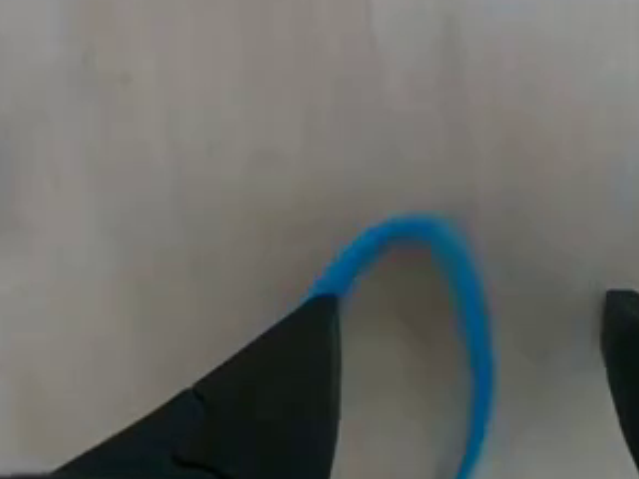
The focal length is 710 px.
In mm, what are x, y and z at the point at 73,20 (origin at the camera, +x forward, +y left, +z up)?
(115, 39, 35)

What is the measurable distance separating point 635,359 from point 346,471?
51 millimetres

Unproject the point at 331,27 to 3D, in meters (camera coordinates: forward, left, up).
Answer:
(0.107, -0.002, 0.032)

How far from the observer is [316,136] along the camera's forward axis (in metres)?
0.110

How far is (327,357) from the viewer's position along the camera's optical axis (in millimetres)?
92

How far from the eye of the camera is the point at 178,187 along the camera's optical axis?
11.6 cm

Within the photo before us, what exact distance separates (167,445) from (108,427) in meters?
0.065

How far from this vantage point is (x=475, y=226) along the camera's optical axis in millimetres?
108

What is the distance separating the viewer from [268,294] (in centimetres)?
11.6

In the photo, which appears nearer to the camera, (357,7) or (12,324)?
(357,7)

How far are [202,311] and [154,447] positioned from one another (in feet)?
0.177

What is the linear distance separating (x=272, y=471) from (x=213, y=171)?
2.18 inches

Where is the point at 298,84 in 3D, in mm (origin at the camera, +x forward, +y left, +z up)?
(109, 3, 24)

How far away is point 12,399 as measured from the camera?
129mm

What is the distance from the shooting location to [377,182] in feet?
0.359

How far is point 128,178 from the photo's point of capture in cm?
11.8

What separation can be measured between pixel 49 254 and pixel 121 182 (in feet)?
0.058

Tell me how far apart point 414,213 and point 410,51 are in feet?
0.081

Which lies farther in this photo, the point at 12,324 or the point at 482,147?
the point at 12,324

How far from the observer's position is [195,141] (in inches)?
4.50
